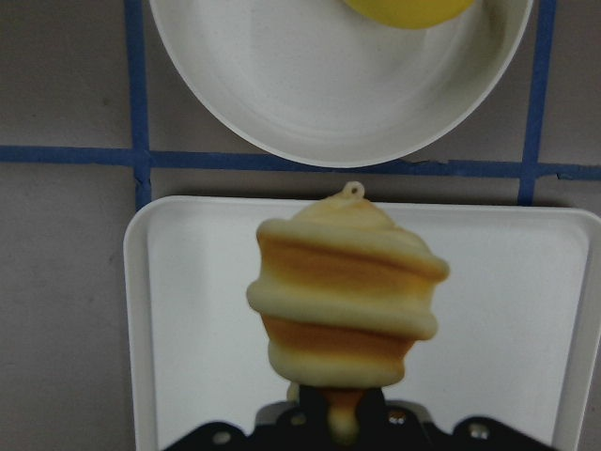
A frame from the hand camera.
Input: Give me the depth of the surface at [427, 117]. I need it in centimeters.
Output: The surface at [427, 117] sits about 24.5 centimeters away.
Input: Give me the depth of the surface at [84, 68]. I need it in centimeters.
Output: The surface at [84, 68] sits about 24.9 centimeters away.
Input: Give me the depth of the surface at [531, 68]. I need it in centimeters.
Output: The surface at [531, 68] sits about 25.6 centimeters away.
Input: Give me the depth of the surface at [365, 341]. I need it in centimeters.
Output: The surface at [365, 341] sits about 12.5 centimeters away.
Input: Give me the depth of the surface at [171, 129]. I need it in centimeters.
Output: The surface at [171, 129] sits about 25.8 centimeters away.
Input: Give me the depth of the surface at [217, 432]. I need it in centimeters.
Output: The surface at [217, 432] sits about 10.5 centimeters away.
